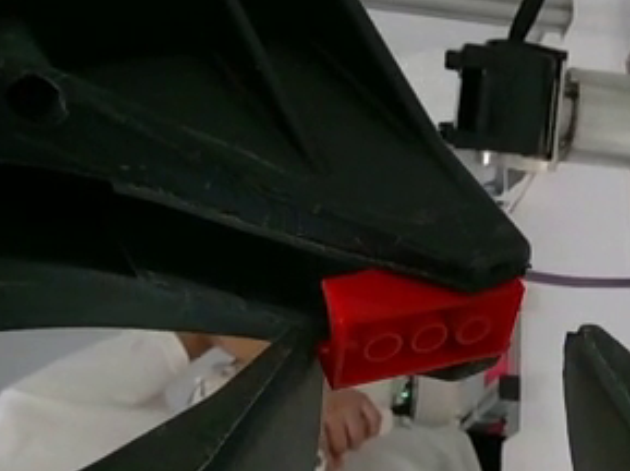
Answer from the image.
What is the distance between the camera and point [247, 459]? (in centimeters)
I'd say 9.5 cm.
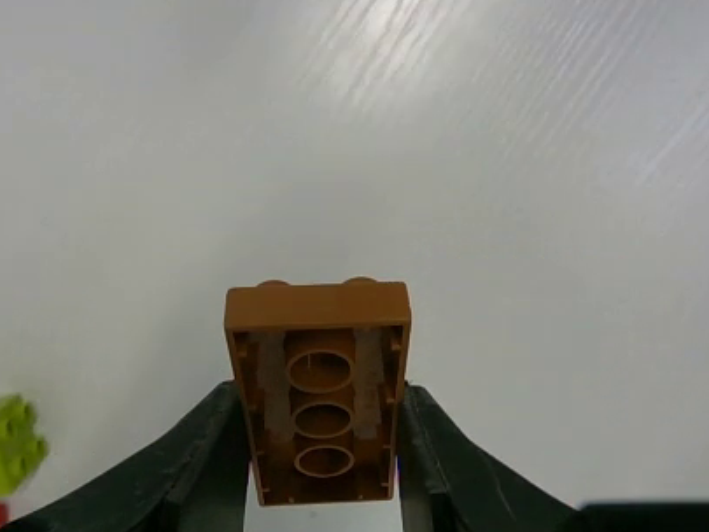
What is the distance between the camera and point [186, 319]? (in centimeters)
I'd say 28.1 cm.
